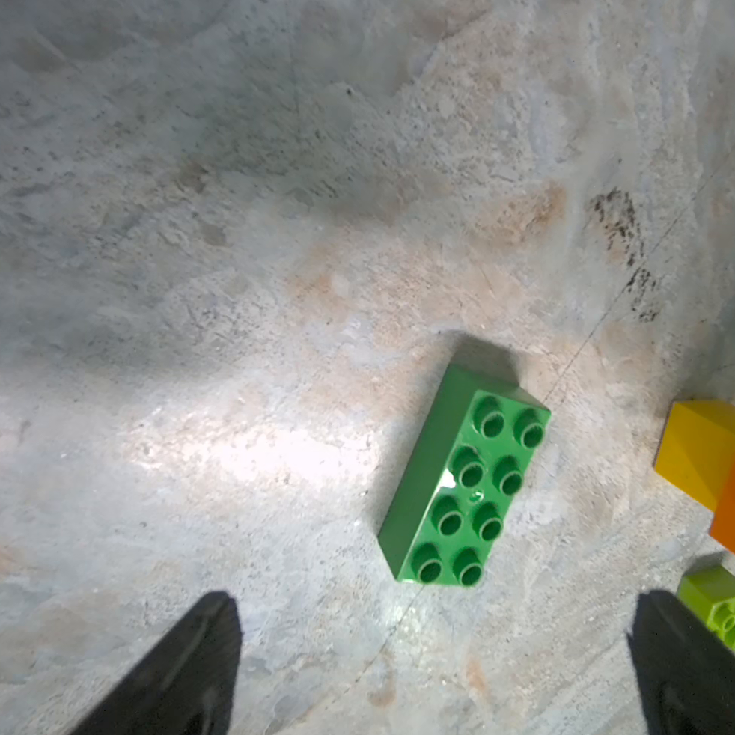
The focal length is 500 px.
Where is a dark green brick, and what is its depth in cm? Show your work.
Location: (486, 421)
Edge pixels: (419, 581), (504, 382)
Apparent size = √((504 − 419)² + (581 − 382)²) = 216 px
Physical size ≈ 6.6 cm
Depth = focal length × physical size ÷ apparent size = 500 × 6.6 ÷ 216 = 15.3 cm
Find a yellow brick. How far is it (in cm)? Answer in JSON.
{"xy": [711, 431], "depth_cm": 20.3}
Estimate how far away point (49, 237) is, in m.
0.113
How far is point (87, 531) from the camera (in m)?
0.134
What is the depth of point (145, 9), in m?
0.108
